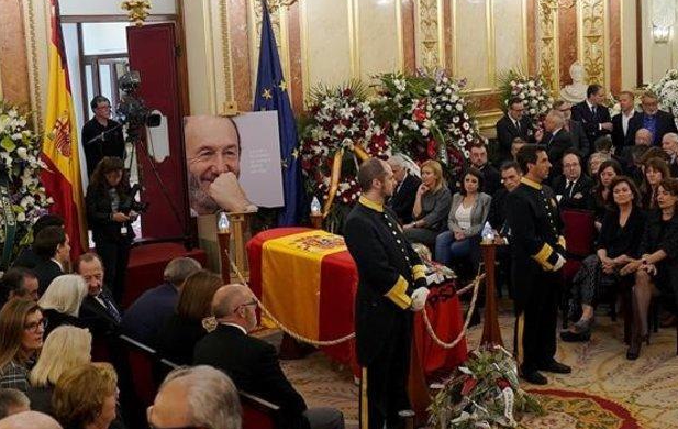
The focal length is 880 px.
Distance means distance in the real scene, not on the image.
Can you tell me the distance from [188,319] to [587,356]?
12.5 ft

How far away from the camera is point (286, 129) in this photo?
914 cm

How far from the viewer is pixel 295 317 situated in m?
7.10

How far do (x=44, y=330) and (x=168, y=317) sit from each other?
0.68 m

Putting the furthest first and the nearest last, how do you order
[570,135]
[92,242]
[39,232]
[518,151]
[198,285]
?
[570,135]
[92,242]
[518,151]
[39,232]
[198,285]

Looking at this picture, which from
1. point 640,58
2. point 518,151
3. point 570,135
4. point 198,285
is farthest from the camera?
point 640,58

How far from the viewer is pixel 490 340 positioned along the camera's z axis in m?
6.04

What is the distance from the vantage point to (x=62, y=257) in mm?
5672

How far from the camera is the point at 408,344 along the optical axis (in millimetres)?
5489

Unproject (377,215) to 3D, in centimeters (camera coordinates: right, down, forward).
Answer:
(23, 0, 532)

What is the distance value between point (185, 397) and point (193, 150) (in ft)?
20.3

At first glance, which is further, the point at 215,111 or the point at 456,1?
the point at 456,1

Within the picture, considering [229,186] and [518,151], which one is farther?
[229,186]

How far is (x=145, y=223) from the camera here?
9782 mm

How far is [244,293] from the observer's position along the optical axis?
13.5 ft

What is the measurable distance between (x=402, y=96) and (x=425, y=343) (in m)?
4.39

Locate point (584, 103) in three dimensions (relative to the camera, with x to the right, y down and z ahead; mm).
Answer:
(3282, -1482, 11684)

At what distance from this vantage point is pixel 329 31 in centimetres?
1008

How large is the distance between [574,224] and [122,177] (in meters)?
4.01

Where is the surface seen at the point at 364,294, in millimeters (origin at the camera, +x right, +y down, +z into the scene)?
(152, 475, 5356)

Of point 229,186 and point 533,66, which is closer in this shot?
point 229,186

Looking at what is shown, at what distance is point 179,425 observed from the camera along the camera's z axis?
2.78 meters

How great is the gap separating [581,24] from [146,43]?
6781mm
